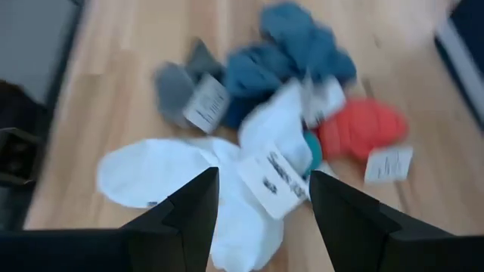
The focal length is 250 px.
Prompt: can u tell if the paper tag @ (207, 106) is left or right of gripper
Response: Left.

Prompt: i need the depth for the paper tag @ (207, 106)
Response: 0.243 m.

